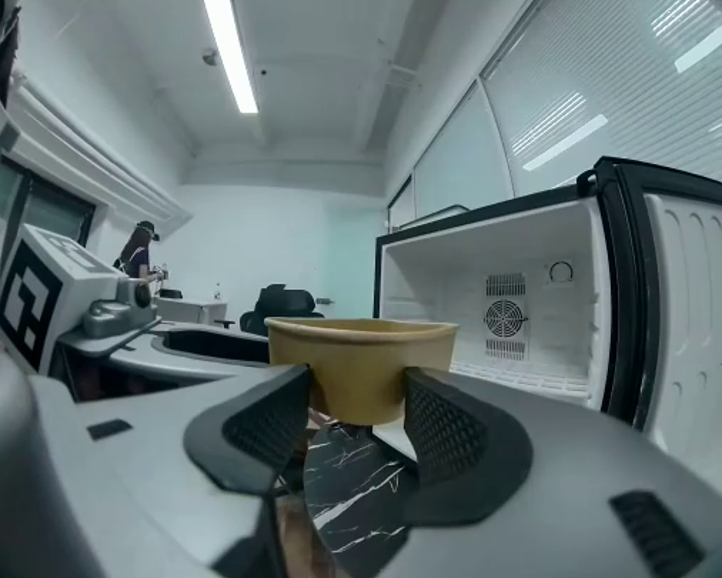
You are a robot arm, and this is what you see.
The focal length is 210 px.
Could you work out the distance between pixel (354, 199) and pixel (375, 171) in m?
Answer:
Roughly 0.57 metres
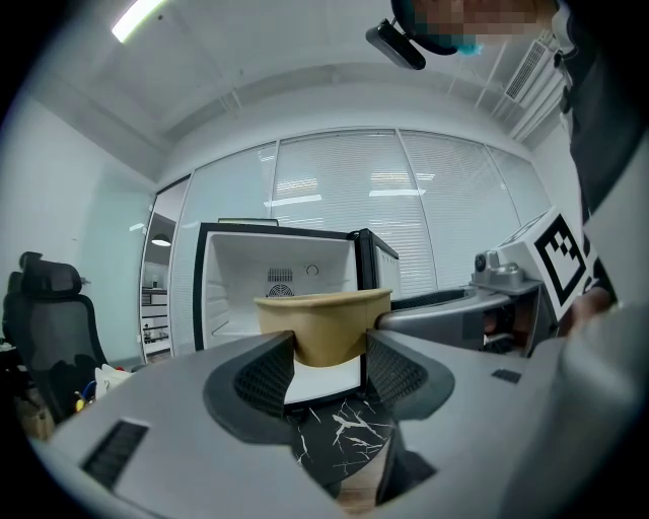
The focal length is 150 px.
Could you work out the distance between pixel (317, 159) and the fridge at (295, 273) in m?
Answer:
Roughly 1.04 metres
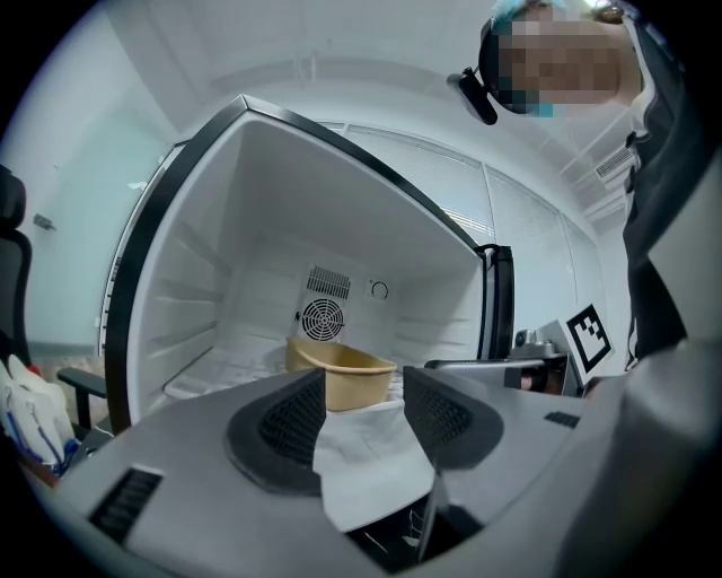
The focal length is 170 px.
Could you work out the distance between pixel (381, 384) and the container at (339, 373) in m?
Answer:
Roughly 0.06 metres
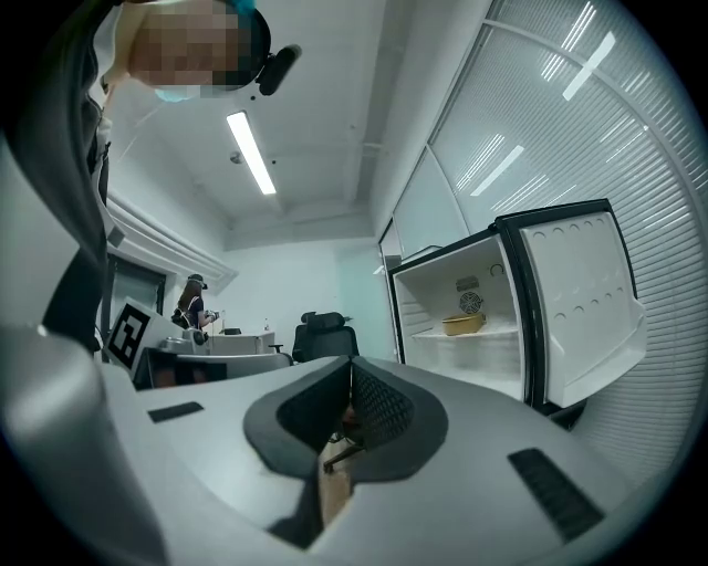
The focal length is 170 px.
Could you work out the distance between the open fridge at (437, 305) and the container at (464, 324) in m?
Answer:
Roughly 0.26 metres
